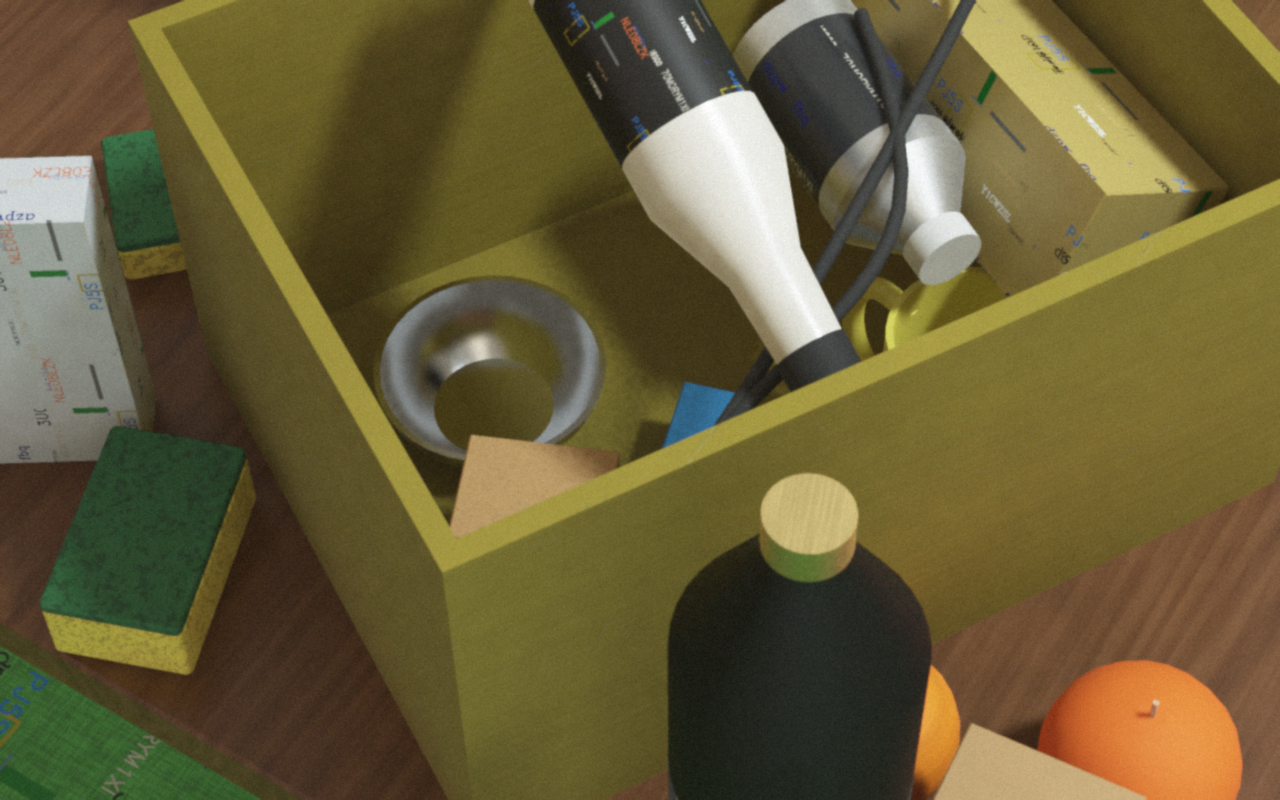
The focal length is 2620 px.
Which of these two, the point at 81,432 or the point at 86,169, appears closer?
the point at 86,169

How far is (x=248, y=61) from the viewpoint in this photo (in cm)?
110.0

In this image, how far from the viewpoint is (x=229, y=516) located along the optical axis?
1152mm

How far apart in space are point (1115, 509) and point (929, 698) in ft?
0.449

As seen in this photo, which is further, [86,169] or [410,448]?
[410,448]

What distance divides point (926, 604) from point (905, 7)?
0.853 ft

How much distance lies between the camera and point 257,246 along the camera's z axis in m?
0.994

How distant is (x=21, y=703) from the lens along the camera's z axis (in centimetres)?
219.2

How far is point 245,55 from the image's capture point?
1.096 metres

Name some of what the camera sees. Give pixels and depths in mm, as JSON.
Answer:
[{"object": "sponge", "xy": [149, 550], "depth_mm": 1129}]

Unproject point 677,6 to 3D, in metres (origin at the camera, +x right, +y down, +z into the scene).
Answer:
(0.015, -0.153, 1.021)

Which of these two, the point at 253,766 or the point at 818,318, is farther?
the point at 253,766

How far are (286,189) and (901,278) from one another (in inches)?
11.78

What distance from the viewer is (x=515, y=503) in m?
1.107

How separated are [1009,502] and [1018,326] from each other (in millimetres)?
125

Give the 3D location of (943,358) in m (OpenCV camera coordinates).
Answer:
(0.112, -0.015, 0.965)

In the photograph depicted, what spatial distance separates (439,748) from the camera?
1.068 metres

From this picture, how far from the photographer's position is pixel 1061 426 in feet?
3.445
